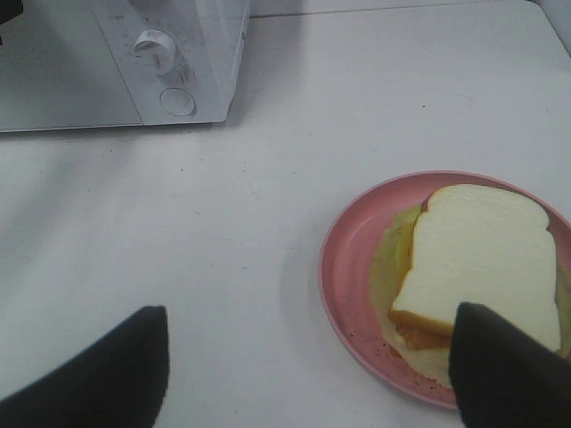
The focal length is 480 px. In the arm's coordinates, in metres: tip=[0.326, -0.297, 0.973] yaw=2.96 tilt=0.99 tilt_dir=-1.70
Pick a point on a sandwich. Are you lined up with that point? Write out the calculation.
Sandwich: pixel (484, 262)
Spot straight below the gripper: below the image
Gap right in the image ≈ 0.115 m
Gap up in the image ≈ 0.128 m
Image right, in the arm's axes = (cos(yaw), sin(yaw)) = (cos(2.96), sin(2.96)) = (-0.984, 0.181)
Image up, in the arm's axes = (-sin(yaw), cos(yaw)) = (-0.181, -0.984)
Move = gap right × image right + gap up × image up = 0.115 × (-0.984, 0.181) + 0.128 × (-0.181, -0.984) = (-0.136, -0.105) m
New position = tip + move = (0.326, -0.297) + (-0.136, -0.105) = (0.190, -0.402) m
Distance to move = √((-0.136)² + (-0.105)²) = 0.172 m
Lined up (within 0.02 m)? 0.172 ≥ 0.02, so no
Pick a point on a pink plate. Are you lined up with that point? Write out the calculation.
Pink plate: pixel (341, 281)
Spot straight below the gripper: below the image
Gap right in the image ≈ 0.013 m
Gap up in the image ≈ 0.143 m
Image right, in the arm's axes = (cos(yaw), sin(yaw)) = (cos(2.96), sin(2.96)) = (-0.984, 0.181)
Image up, in the arm's axes = (-sin(yaw), cos(yaw)) = (-0.181, -0.984)
Move = gap right × image right + gap up × image up = 0.013 × (-0.984, 0.181) + 0.143 × (-0.181, -0.984) = (-0.039, -0.138) m
New position = tip + move = (0.326, -0.297) + (-0.039, -0.138) = (0.287, -0.435) m
Distance to move = √((-0.039)² + (-0.138)²) = 0.143 m
Lined up (within 0.02 m)? 0.143 ≥ 0.02, so no
